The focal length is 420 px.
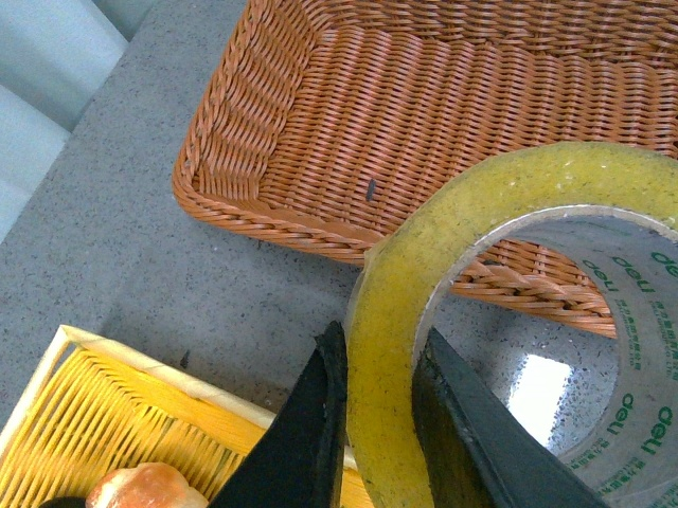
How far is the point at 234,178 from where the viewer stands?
0.967 feet

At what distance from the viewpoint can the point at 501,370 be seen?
25.6 cm

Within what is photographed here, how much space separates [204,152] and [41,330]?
0.639ft

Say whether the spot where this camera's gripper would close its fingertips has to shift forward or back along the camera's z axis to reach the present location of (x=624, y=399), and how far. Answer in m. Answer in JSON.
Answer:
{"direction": "forward", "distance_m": 0.027}

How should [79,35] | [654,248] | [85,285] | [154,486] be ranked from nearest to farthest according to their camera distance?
1. [654,248]
2. [154,486]
3. [85,285]
4. [79,35]

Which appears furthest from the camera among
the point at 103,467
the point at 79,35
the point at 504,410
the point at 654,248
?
the point at 79,35

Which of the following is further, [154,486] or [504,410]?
[154,486]

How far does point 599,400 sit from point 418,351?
0.211 metres

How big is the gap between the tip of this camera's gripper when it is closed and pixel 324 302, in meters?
0.190

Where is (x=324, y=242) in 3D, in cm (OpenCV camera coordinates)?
(-0.8, -1.0, 23.2)

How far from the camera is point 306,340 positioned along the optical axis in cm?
28.4

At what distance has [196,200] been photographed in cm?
25.6

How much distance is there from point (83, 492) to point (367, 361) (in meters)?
0.274

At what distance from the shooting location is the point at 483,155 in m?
0.290

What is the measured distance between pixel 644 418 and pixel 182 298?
10.97 inches

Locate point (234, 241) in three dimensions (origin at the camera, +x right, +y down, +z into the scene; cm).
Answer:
(-7.8, -1.4, 31.9)

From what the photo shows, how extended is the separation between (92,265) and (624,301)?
35.2 cm

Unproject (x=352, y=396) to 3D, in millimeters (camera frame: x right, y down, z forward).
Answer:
(3, 28, 88)

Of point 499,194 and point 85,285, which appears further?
point 85,285

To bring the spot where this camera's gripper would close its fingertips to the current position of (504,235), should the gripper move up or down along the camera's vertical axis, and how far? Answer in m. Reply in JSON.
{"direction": "up", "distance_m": 0.024}

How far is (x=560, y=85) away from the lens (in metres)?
0.294

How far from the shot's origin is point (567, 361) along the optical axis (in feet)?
0.824

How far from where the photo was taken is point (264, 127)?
0.317m

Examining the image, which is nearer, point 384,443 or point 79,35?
point 384,443

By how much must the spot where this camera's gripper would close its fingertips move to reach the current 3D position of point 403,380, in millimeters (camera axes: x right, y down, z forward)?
(3, 7, -14)

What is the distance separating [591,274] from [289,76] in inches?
10.82

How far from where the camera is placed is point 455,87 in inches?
12.20
